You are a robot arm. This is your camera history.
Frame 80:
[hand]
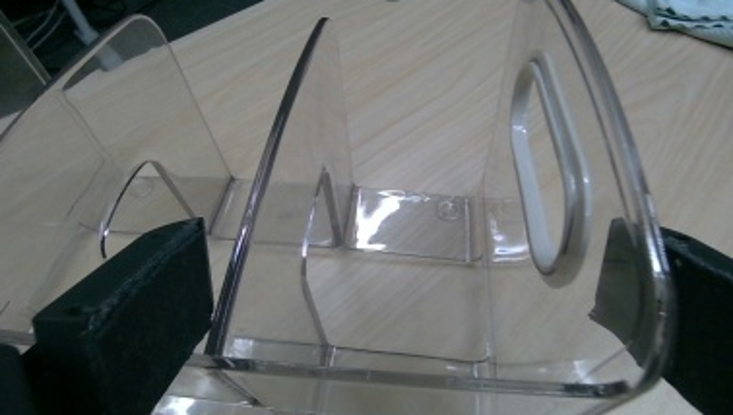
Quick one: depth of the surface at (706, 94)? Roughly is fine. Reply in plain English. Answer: Approximately 32 cm.
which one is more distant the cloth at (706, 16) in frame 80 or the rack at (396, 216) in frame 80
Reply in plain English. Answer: I think the cloth.
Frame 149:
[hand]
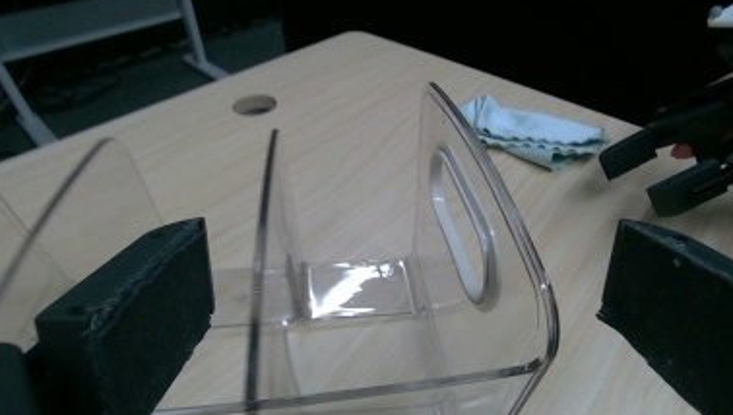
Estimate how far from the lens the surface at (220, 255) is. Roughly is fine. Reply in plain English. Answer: Roughly 31 cm.
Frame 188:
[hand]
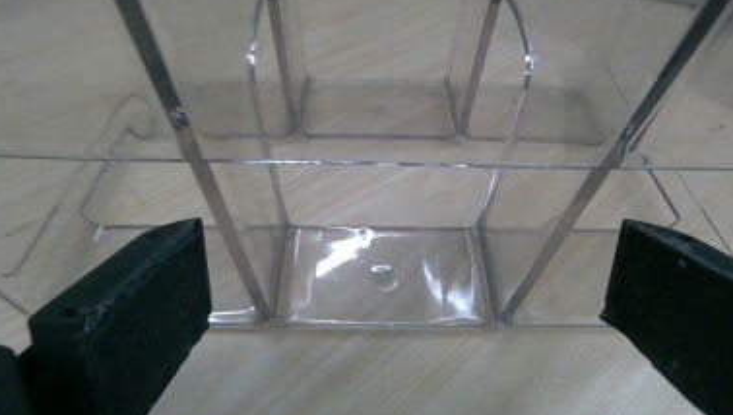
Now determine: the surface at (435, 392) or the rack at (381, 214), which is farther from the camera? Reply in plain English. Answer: The rack at (381, 214), it's more distant.
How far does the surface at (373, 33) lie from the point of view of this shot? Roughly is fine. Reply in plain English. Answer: Close to 28 cm.
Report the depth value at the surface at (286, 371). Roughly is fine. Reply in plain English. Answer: 14 cm.
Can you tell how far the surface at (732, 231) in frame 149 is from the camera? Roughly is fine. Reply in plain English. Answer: Depth: 32 cm.
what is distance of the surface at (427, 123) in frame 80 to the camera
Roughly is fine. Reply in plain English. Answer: Roughly 31 cm from the viewpoint.
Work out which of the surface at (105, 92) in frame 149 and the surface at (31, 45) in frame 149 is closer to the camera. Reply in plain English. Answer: The surface at (31, 45) in frame 149 is in front.
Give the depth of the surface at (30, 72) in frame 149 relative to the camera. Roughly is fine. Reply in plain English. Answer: It's about 182 cm away.
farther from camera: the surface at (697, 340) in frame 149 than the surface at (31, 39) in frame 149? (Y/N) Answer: N
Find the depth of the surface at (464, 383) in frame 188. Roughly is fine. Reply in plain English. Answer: It's 14 cm away.
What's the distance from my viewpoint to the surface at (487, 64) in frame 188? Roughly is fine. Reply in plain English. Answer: Roughly 25 cm.
